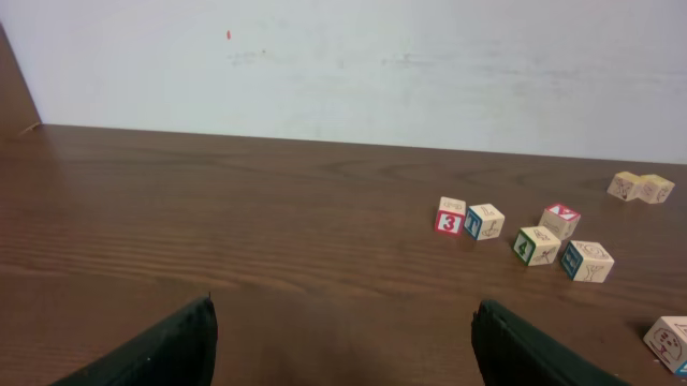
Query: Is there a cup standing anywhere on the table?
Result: No, there isn't a cup on the table.
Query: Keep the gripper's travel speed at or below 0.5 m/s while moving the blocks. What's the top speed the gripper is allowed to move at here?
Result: The gripper may move at up to 0.5 m/s.
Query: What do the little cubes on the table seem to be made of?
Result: Wood, by the look of them
Query: Is the red-faced cube at (561, 220) in excess of 9 in from the lens? (Y/N)
Result: Y
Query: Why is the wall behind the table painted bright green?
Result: It's actually white.
